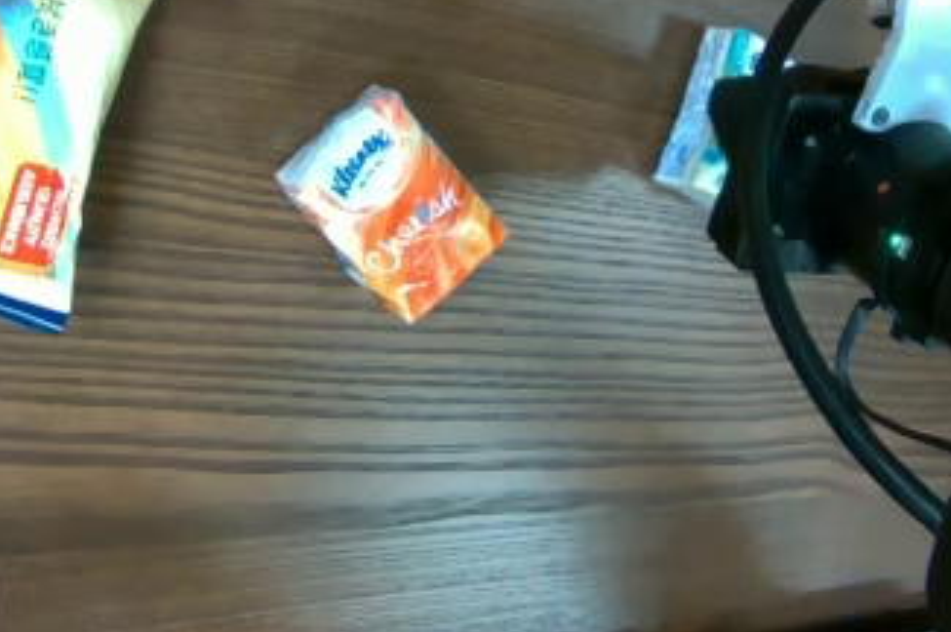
<question>Any idea how wide the small orange pack is?</question>
<answer>2.0 inches</answer>
<question>Check the length of the small orange pack.</question>
<answer>2.9 inches</answer>
